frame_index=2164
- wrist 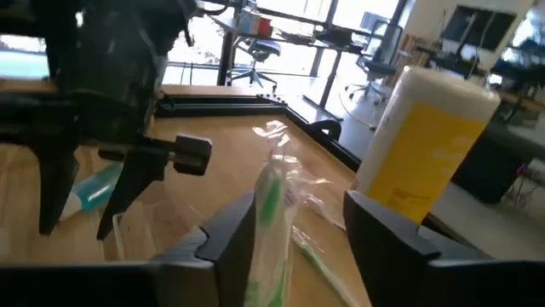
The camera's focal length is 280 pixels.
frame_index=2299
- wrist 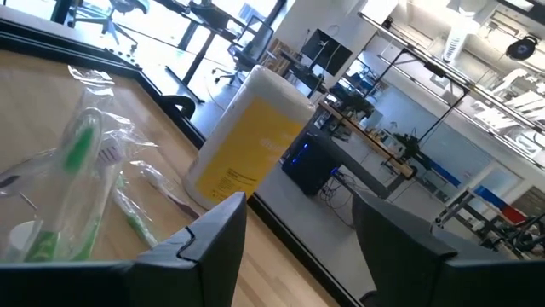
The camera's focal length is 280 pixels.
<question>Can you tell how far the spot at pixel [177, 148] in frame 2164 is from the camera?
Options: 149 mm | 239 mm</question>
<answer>239 mm</answer>
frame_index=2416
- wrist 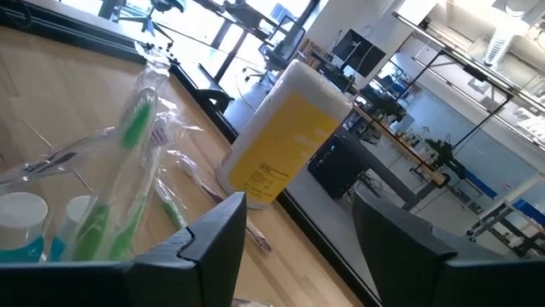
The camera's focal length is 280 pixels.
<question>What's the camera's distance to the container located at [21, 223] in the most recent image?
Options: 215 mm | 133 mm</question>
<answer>133 mm</answer>
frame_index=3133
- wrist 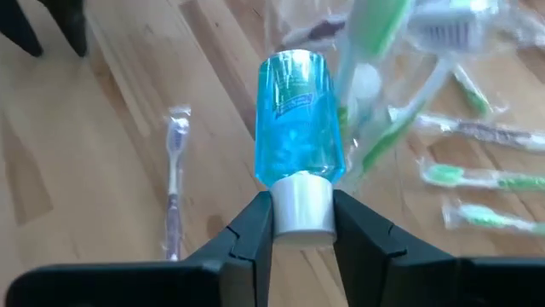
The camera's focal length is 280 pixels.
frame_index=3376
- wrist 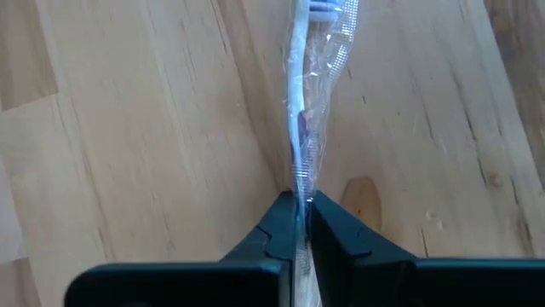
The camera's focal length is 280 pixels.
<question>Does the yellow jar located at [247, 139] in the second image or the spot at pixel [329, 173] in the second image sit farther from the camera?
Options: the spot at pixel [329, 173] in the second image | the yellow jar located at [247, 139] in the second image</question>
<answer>the spot at pixel [329, 173] in the second image</answer>
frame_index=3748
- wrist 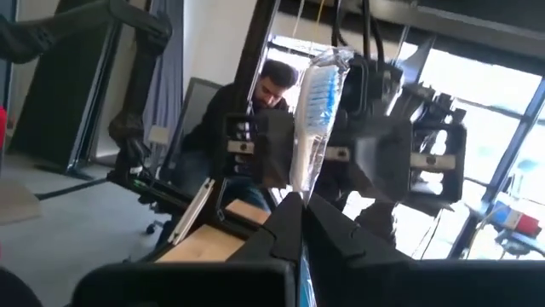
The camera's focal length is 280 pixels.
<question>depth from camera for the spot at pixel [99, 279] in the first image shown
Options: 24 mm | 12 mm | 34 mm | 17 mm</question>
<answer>34 mm</answer>
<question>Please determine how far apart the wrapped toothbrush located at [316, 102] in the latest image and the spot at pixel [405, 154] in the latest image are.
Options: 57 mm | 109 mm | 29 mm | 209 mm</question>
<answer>109 mm</answer>
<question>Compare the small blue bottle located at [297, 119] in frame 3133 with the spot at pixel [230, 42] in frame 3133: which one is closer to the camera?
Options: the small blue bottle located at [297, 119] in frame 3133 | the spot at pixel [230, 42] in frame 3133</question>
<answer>the small blue bottle located at [297, 119] in frame 3133</answer>
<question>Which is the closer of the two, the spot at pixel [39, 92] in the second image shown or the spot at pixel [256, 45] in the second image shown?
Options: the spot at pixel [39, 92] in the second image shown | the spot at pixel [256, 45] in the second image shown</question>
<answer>the spot at pixel [39, 92] in the second image shown</answer>
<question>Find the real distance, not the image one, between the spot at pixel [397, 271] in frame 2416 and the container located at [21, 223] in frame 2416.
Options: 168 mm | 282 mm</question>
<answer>168 mm</answer>
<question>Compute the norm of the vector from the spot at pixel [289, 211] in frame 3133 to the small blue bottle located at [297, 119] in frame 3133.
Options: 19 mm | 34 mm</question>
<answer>34 mm</answer>
